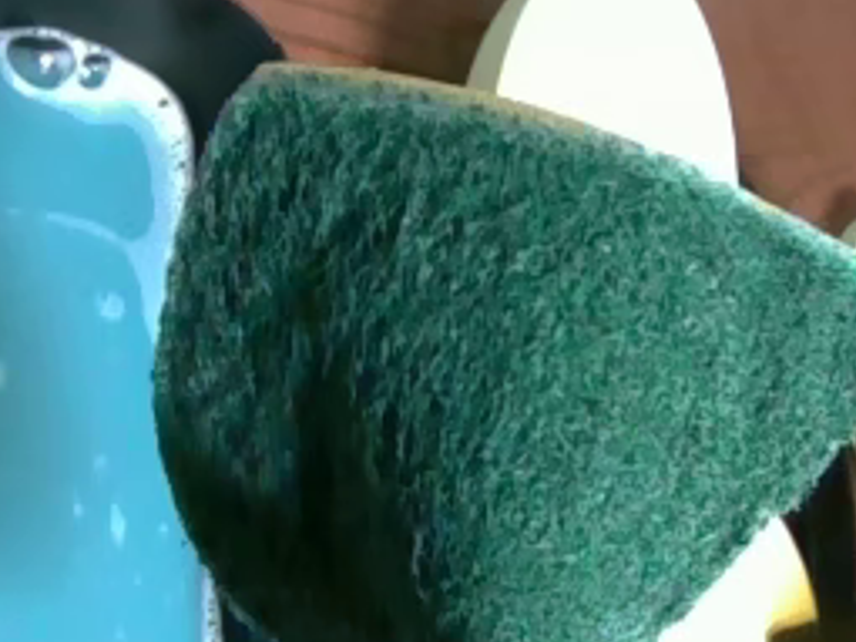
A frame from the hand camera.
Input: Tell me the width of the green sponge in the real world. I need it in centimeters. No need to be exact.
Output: 5 centimeters
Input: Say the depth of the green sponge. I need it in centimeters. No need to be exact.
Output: 9 centimeters
